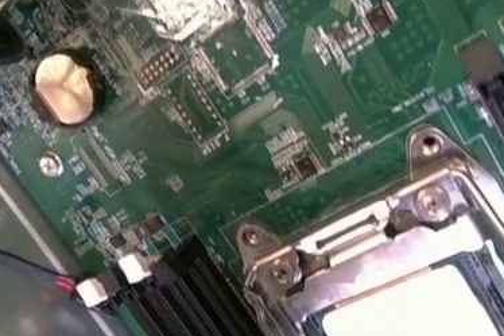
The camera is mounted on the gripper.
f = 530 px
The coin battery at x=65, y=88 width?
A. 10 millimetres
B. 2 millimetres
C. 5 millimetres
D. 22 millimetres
D
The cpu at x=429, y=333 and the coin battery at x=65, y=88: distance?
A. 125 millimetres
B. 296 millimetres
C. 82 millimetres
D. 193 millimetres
A
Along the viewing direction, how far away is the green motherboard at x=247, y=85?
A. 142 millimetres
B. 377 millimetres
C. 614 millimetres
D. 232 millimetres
A
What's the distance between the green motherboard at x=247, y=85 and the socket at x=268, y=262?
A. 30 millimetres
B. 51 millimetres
B
